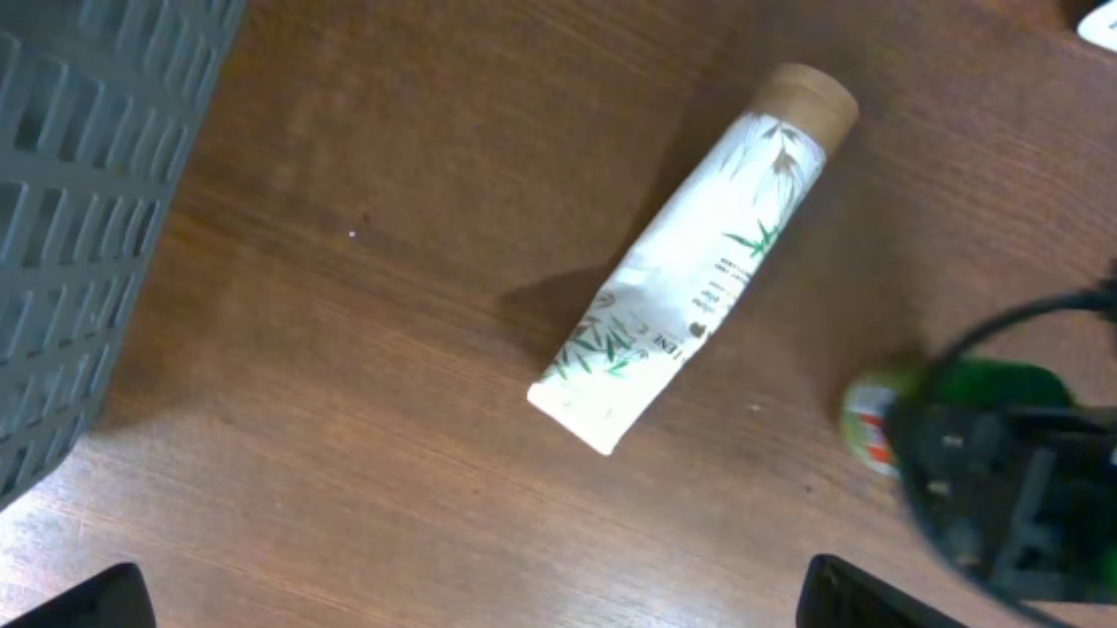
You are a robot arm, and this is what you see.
- Moving the grey basket at (19, 108) horizontally to reach the tube at (669, 293): right or left?
- right
- Picture-wise, does getting the grey basket at (19, 108) to the tube at (669, 293) require moving it down or up?
- down
- Based on the image, is the tube at (669, 293) more than 10 centimeters across? True or false?
- false
- Judging by depth from the camera, is the tube at (669, 293) closer or farther than the grey basket at (19, 108)?
- farther
